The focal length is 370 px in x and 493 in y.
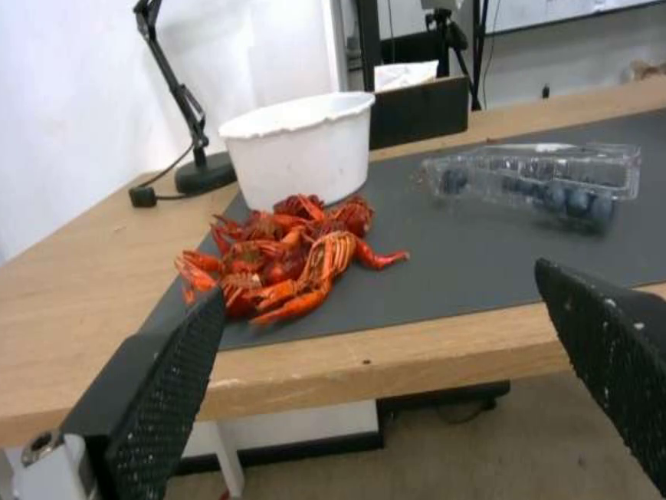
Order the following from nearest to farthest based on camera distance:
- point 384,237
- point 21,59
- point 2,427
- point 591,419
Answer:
point 2,427, point 384,237, point 21,59, point 591,419

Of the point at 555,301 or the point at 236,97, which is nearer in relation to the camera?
the point at 555,301

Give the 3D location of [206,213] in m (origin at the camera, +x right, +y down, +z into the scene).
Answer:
(-0.199, -0.043, 0.595)

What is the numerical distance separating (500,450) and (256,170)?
0.992m

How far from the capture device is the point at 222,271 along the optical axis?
39.1cm

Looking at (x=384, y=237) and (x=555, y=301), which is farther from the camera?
(x=384, y=237)

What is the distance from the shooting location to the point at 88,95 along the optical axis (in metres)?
0.874

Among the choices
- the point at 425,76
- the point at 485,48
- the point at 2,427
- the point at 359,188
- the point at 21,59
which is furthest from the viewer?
the point at 485,48

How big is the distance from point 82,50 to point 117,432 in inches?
39.44

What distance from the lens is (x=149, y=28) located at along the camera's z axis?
0.730 m

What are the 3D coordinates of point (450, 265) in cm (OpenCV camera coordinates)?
(10.7, 1.1, 33.5)

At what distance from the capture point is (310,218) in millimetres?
444

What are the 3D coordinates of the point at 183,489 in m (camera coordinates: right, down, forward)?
(-0.476, 0.574, 1.198)

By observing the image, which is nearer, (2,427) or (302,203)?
(2,427)

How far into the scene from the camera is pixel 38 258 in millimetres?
572

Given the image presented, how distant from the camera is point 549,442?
1071 millimetres

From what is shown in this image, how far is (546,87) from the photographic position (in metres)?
2.623

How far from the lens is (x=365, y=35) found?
93.4 centimetres

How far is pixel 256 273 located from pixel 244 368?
0.267 feet

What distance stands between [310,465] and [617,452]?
891 millimetres

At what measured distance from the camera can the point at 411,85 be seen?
0.718m

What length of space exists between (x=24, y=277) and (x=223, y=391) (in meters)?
0.425

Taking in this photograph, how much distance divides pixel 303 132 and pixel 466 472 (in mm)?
940
